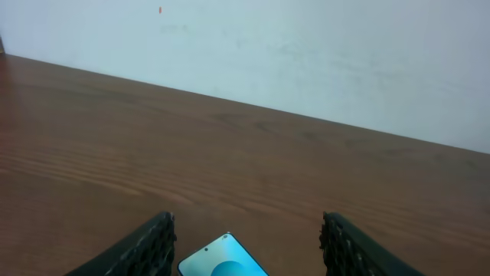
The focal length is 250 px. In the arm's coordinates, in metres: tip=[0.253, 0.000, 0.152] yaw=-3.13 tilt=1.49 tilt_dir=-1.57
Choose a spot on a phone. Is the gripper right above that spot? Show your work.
Phone: pixel (223, 261)
Spot straight below the gripper: below the picture
Error right in the picture ≈ 0.012 m
Error up in the picture ≈ 0.085 m
Picture right, in the arm's axes = (cos(yaw), sin(yaw)) = (cos(-3.13), sin(-3.13)) = (-1.000, -0.012)
Picture up, in the arm's axes = (-sin(yaw), cos(yaw)) = (0.012, -1.000)
Move = error right × picture right + error up × picture up = 0.012 × (-1.000, -0.012) + 0.085 × (0.012, -1.000) = (-0.011, -0.085) m
New position = tip + move = (0.253, 0.000) + (-0.011, -0.085) = (0.242, -0.085) m
Distance to move = √((-0.011)² + (-0.085)²) = 0.086 m
Lined up (within 0.02 m)? 0.086 ≥ 0.02, so no
